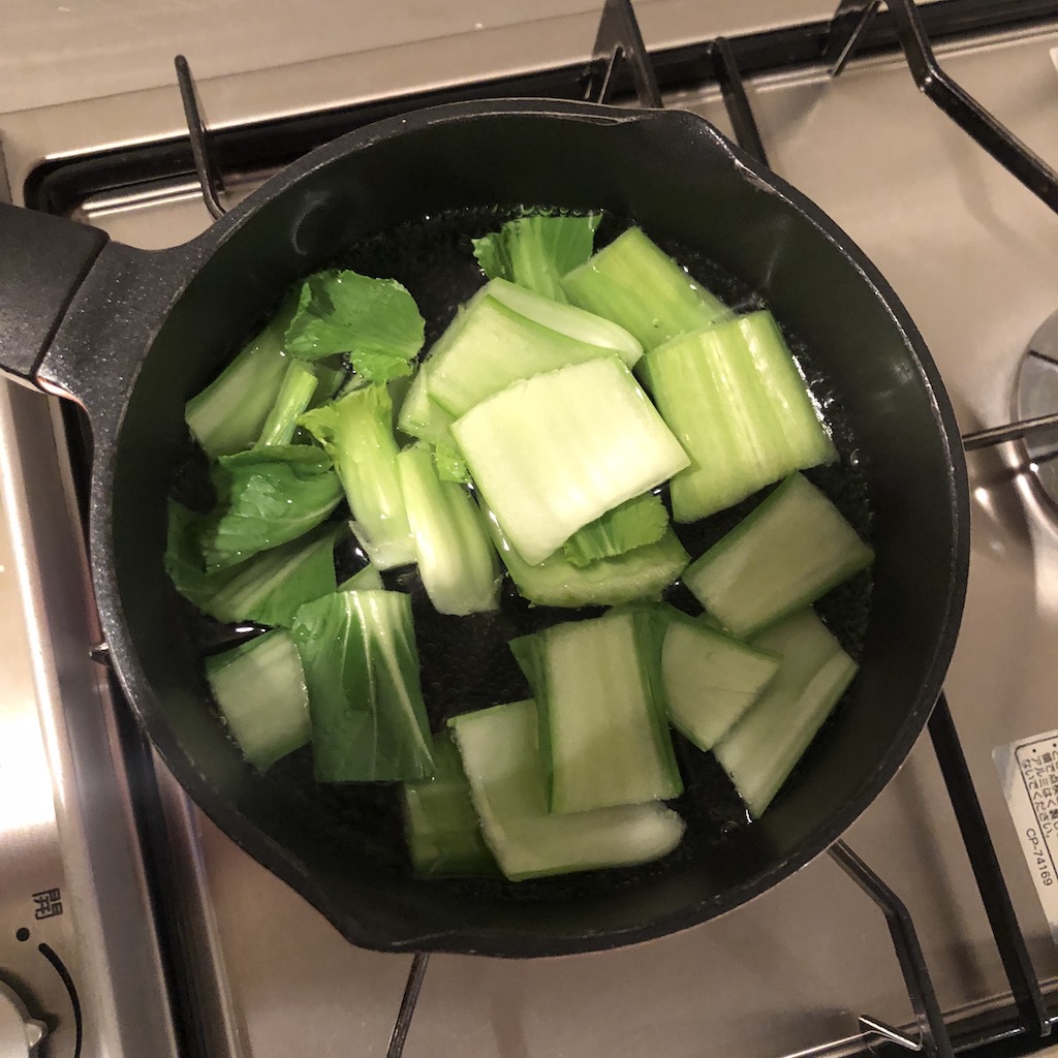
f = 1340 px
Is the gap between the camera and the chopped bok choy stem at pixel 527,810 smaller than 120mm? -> Nope
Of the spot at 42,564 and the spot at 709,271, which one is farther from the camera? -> Between the spot at 709,271 and the spot at 42,564, the more distant from the lens is the spot at 709,271.
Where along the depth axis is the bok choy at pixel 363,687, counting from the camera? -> Along the camera's viewing axis, the bok choy at pixel 363,687 is 308mm out.
